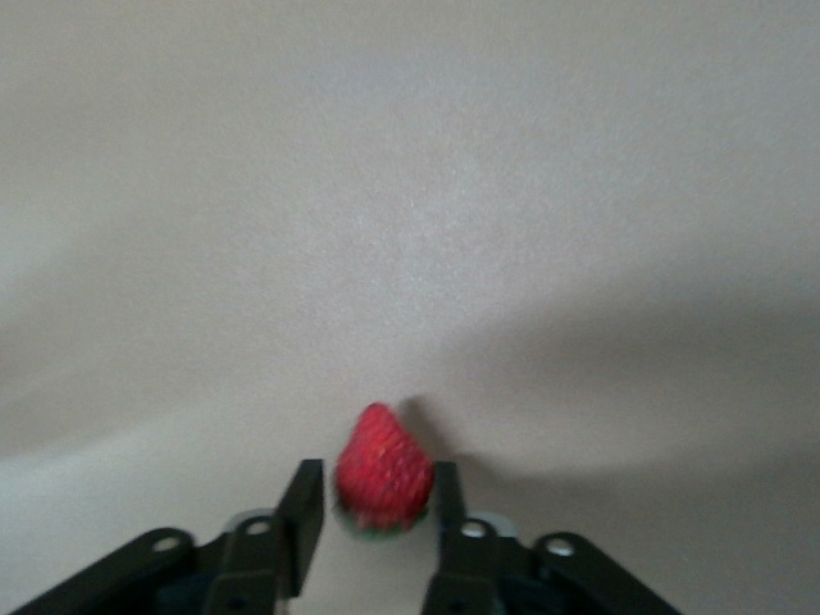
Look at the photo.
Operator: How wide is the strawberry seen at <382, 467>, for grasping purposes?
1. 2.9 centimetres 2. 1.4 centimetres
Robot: 1
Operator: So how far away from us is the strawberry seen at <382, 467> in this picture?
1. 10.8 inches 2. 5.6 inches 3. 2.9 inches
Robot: 2
